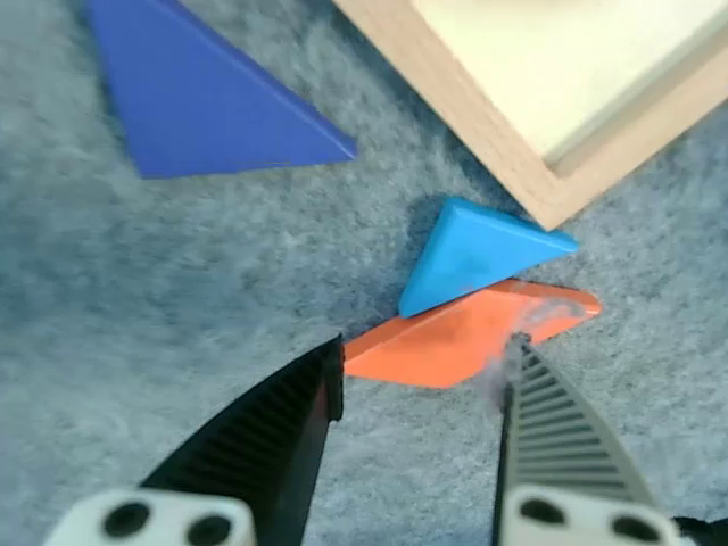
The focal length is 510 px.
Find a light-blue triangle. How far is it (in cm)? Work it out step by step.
Pixel: (479, 250)
Endpoints: (456, 198), (490, 285)
Span in pixels = sqrt((490 - 456)**2 + (285 - 198)**2) = 93 px
Physical span ~ 2.5 cm
Depth = focal length * physical span / span in pixels = 510 * 2.5 / 93 = 13.7 cm
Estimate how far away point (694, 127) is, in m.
0.120
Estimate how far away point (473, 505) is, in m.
0.200
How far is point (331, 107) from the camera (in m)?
0.115
